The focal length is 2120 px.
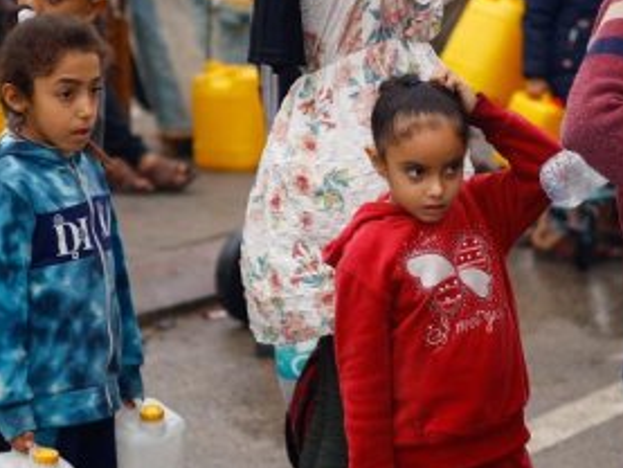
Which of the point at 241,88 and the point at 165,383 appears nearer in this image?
the point at 165,383

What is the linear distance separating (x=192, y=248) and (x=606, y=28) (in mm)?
4621

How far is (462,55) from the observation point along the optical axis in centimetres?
881

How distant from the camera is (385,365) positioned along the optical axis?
398 centimetres

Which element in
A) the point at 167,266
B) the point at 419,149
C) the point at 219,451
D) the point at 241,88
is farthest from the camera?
the point at 241,88

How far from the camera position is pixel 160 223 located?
8841mm

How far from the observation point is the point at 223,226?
8826mm

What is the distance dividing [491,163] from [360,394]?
1751 millimetres

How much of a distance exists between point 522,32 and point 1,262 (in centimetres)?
467

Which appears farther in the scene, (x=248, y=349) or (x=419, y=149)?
(x=248, y=349)

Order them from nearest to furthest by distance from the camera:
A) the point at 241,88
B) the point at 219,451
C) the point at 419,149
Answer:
1. the point at 419,149
2. the point at 219,451
3. the point at 241,88

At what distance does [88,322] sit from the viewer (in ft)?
14.3

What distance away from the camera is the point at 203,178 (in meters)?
9.86

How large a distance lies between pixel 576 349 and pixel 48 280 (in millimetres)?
3305

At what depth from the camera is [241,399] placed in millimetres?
6719

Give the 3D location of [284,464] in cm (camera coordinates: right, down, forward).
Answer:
(-8, 66, 609)

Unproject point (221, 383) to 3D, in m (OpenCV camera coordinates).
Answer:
(-0.29, 0.49, 6.89)

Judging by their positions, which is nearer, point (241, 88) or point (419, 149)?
point (419, 149)

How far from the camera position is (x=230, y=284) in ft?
23.7

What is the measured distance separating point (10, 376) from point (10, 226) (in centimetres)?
30

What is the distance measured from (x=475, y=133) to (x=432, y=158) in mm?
459

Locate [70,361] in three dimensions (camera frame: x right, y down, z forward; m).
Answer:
(-0.49, 0.26, 4.35)

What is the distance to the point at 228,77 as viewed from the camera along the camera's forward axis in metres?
10.00
